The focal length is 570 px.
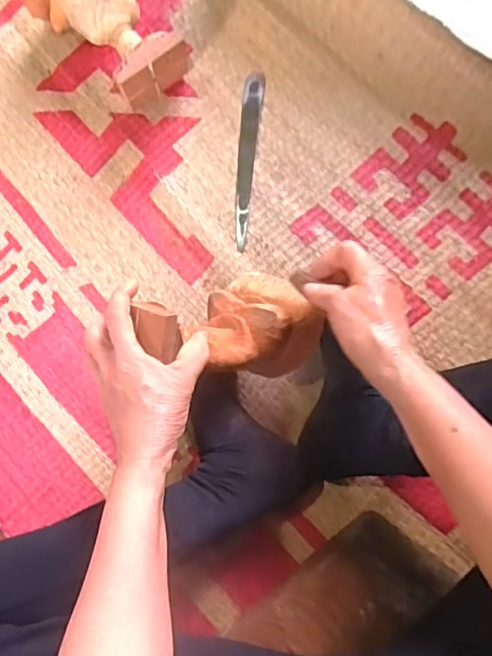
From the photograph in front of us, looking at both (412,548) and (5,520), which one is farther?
(5,520)

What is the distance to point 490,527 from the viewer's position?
1.166 feet

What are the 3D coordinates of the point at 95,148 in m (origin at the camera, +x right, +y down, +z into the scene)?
(-0.172, -0.205, 0.654)

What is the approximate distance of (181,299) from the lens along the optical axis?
2.088 ft

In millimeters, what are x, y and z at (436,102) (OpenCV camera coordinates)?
(197, -233, 621)

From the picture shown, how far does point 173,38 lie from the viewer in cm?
58.4

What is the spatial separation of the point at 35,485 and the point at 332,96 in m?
0.54

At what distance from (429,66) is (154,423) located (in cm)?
46.7

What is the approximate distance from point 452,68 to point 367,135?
3.99 inches

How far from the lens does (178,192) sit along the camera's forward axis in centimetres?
64.2

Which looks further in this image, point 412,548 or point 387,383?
point 412,548

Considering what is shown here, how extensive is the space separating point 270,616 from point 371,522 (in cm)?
13.2

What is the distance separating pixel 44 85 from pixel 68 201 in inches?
5.43

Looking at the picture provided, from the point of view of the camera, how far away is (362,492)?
1.960 ft

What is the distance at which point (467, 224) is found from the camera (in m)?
0.61

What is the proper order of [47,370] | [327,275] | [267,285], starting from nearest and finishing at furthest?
[327,275], [267,285], [47,370]

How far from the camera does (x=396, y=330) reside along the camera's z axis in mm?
441

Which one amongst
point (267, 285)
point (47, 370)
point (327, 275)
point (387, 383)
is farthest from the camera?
point (47, 370)

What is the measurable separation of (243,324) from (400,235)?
0.661 feet

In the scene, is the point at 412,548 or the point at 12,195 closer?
the point at 412,548

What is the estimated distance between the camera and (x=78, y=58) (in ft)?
2.17

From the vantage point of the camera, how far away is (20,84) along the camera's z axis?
26.24 inches

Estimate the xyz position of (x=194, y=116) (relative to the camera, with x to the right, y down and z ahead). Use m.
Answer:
(-0.058, -0.235, 0.650)
